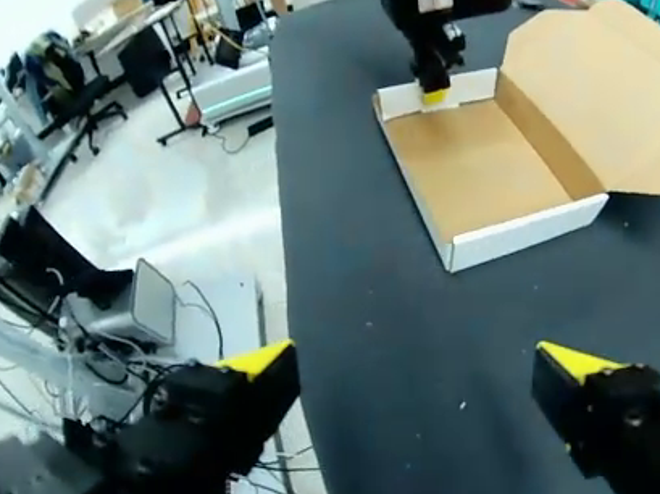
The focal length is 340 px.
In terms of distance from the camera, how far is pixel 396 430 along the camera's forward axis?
194mm

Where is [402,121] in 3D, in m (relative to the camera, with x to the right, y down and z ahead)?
(0.074, -0.134, 0.339)

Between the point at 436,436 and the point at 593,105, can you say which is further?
the point at 593,105

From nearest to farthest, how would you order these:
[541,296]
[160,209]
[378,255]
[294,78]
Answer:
[541,296]
[378,255]
[294,78]
[160,209]

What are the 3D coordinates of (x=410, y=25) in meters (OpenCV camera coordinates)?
(0.054, -0.174, 0.219)

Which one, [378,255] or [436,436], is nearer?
[436,436]

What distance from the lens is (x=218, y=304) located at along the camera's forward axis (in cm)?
106.3

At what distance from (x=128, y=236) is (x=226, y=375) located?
1.761 m

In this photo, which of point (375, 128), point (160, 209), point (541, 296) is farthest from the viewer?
point (160, 209)

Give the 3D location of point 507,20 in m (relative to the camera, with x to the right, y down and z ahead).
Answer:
(0.317, -0.440, 0.476)

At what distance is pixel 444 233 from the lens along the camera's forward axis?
259 millimetres

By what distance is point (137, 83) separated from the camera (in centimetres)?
234.1

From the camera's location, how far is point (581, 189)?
0.755 feet

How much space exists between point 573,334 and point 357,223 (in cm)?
19.5

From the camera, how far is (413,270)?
0.251m

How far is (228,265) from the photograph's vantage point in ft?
4.113

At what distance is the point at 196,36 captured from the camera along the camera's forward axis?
206.7 cm

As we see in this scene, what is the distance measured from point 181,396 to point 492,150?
323 millimetres

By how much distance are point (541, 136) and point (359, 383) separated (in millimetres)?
279

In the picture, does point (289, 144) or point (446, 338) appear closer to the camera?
point (446, 338)

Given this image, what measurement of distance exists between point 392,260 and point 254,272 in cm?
100.6

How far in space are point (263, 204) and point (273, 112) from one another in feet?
3.286

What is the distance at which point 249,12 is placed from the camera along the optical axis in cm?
163.3
